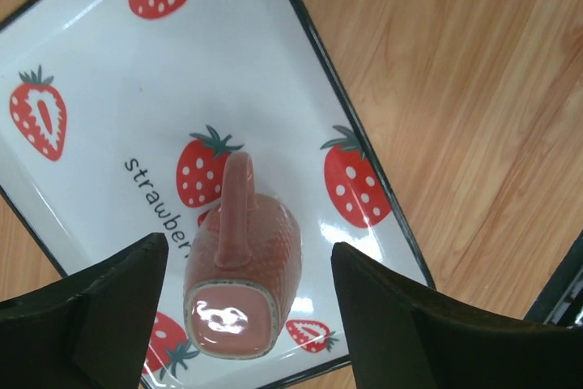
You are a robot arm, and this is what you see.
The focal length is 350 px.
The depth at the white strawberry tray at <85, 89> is 26 centimeters.
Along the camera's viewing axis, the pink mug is 18 centimeters out.
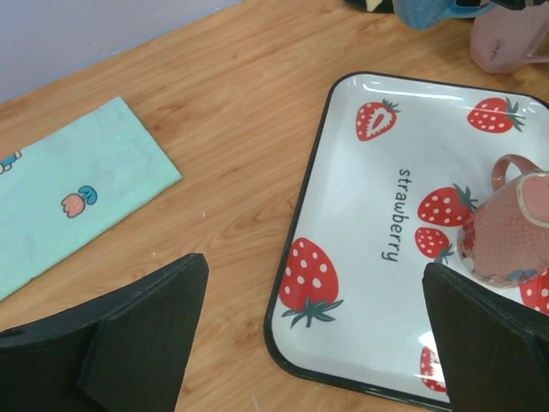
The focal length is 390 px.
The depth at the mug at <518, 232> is 29 centimeters.
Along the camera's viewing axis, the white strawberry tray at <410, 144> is 44 centimeters out.
